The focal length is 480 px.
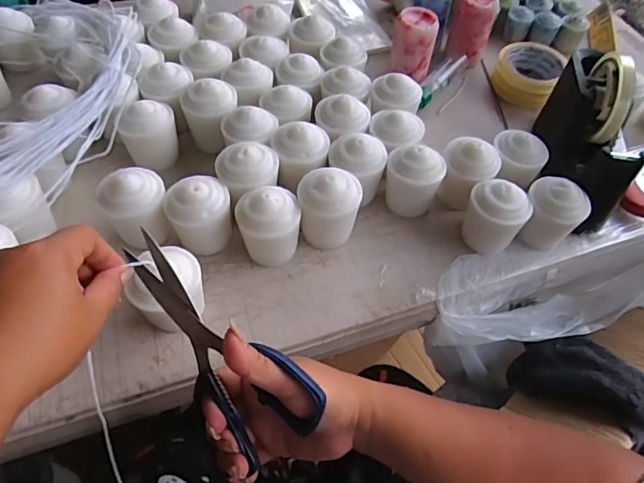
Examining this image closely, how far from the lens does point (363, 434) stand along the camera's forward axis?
1.100ft

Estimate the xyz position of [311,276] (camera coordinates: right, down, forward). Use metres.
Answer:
(-0.009, 0.033, 0.458)

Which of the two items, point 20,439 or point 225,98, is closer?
point 20,439

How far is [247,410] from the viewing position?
0.36 meters

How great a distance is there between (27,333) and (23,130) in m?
0.28

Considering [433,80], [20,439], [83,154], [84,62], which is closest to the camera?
[20,439]

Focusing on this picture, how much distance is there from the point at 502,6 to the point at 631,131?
259 mm

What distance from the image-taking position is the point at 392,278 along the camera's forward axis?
45.7cm

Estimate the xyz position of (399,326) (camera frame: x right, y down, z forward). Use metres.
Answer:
(0.074, 0.081, 0.458)

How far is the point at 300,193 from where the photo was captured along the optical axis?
0.44m

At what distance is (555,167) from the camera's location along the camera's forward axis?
1.703ft

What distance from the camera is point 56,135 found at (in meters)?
0.46

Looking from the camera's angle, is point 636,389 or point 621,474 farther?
point 636,389

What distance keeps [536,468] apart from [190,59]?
51.6 centimetres

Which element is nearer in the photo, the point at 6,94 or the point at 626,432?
the point at 626,432

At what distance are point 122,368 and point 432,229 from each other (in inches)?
12.47

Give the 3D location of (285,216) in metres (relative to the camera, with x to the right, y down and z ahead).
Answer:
(-0.031, -0.023, 0.423)

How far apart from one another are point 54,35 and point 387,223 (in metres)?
0.43

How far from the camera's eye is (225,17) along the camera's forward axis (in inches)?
23.05

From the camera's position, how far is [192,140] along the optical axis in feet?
1.82

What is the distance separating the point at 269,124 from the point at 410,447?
1.066ft

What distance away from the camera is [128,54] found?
20.74 inches

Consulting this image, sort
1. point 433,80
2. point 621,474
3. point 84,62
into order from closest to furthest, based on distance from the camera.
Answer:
point 621,474
point 84,62
point 433,80
